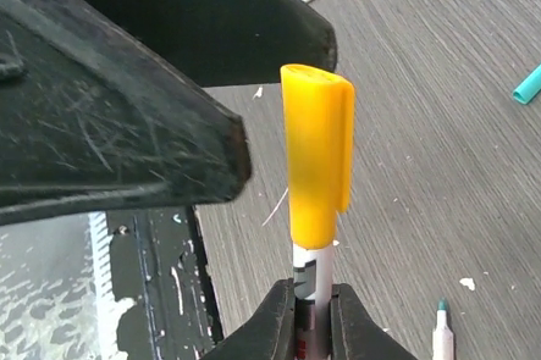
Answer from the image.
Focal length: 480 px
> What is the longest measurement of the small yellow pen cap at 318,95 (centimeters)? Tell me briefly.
It's about 4.1 centimeters long.
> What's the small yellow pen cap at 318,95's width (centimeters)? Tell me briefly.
It's about 1.4 centimeters across.
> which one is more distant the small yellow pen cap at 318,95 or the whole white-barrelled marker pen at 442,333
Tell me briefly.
The whole white-barrelled marker pen is more distant.
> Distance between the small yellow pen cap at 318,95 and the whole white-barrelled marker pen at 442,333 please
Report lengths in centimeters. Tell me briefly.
Looks like 23.5 centimeters.
